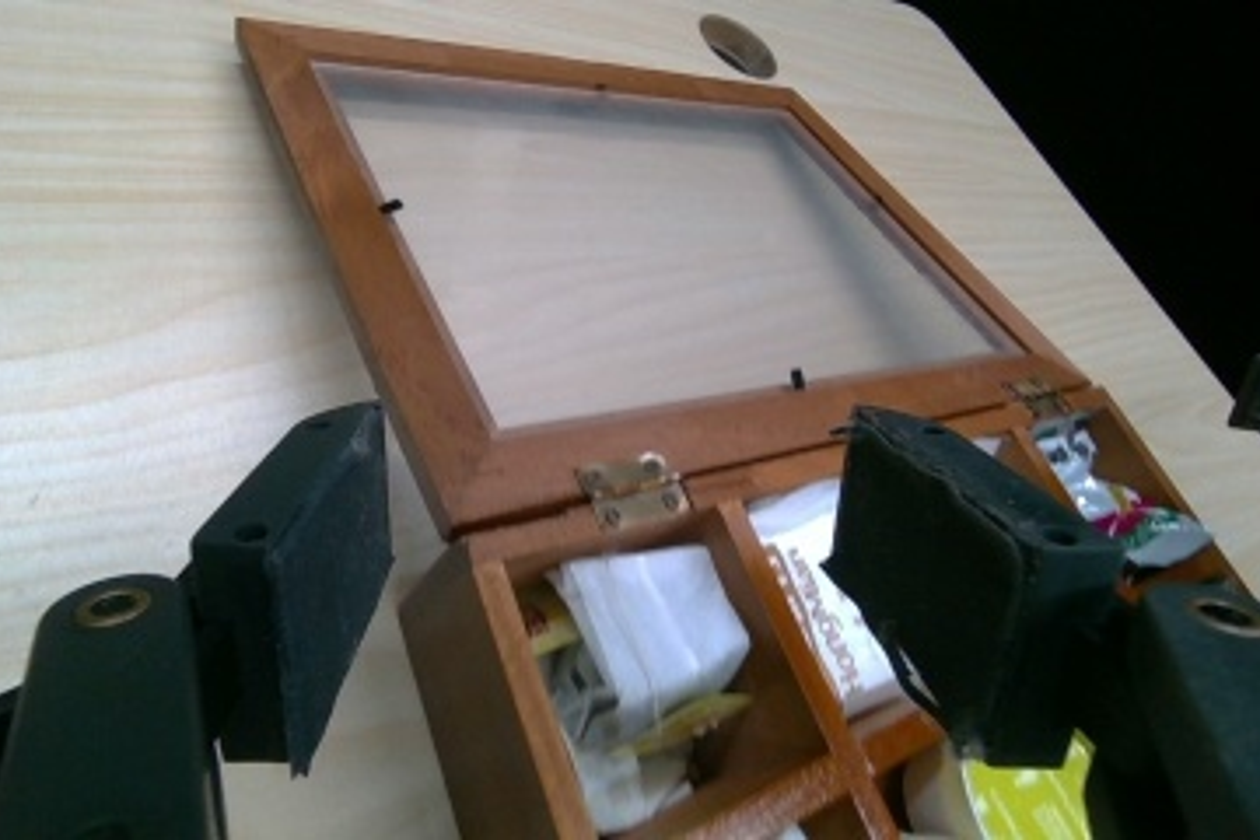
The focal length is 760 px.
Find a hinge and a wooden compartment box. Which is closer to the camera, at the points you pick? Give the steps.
Hinge: at (631, 488), depth: about 16.8 cm
Wooden compartment box: at (649, 281), depth: about 28.2 cm
Compare the depths: 16.8 < 28.2
Closer: hinge
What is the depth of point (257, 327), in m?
0.206
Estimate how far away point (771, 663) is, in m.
0.163
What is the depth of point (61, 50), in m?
0.224
